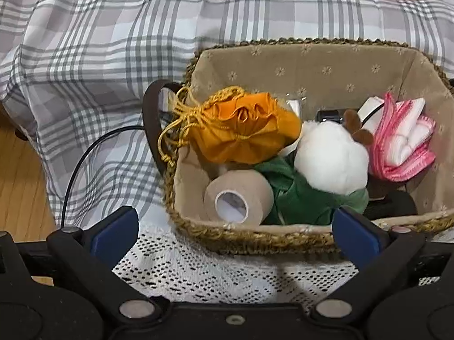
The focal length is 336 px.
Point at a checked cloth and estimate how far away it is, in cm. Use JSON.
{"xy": [99, 20], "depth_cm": 33.1}
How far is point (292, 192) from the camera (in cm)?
23.0
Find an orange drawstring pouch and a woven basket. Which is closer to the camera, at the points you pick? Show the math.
Orange drawstring pouch: pixel (246, 127), depth ~ 20.9 cm
Woven basket: pixel (305, 55), depth ~ 30.1 cm
Compare the depths: 20.9 < 30.1
Answer: orange drawstring pouch
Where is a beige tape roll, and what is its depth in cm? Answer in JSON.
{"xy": [238, 196], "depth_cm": 23.7}
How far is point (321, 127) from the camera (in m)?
0.227
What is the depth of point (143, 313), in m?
0.059
